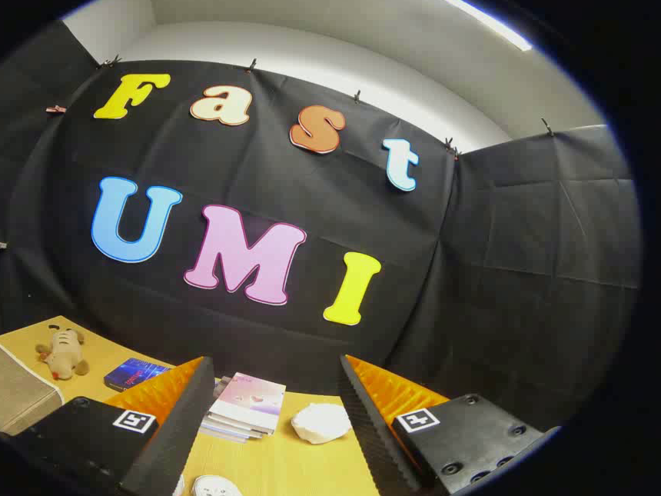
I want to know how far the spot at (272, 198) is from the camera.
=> 85.5 cm, roughly.
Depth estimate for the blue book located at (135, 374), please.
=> Depth: 44.3 cm.
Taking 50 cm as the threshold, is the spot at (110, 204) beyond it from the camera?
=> Yes.
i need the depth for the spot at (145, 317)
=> Approximately 68.6 cm.
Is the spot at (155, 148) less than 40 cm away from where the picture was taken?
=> No.
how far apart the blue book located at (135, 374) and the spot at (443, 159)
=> It comes to 163.5 cm.
